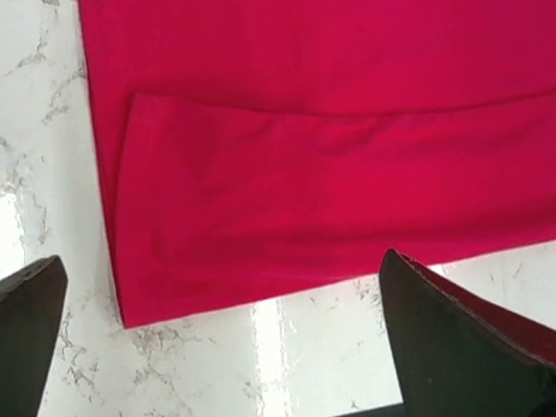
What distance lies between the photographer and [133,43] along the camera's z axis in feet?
1.068

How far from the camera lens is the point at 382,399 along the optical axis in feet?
1.273

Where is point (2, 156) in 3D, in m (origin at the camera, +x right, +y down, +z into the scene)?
(-0.159, -0.030, 0.305)

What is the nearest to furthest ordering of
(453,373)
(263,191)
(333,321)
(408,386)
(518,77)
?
(453,373), (408,386), (263,191), (333,321), (518,77)

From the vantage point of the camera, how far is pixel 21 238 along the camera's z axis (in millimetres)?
310

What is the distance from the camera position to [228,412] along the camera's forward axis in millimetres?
353

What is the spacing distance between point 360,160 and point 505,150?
11.5cm

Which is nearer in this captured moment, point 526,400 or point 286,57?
point 526,400

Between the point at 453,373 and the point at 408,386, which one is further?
the point at 408,386

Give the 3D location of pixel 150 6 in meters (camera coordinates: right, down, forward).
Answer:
(-0.078, -0.123, 0.329)

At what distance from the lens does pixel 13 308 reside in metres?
0.109

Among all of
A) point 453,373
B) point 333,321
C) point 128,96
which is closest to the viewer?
point 453,373

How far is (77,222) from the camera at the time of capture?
1.050 feet

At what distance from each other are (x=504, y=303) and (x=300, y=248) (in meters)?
0.166

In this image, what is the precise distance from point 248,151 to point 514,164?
198 millimetres

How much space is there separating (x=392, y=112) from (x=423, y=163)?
41 mm

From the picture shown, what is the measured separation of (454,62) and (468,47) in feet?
0.055

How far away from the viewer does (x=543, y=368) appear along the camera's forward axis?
0.078 meters

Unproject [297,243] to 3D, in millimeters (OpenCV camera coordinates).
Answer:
(12, 23, 360)

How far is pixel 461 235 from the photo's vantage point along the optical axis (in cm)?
39.7

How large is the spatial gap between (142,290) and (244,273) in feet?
0.211

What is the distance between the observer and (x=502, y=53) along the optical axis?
1.345 feet

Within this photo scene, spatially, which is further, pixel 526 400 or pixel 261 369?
pixel 261 369
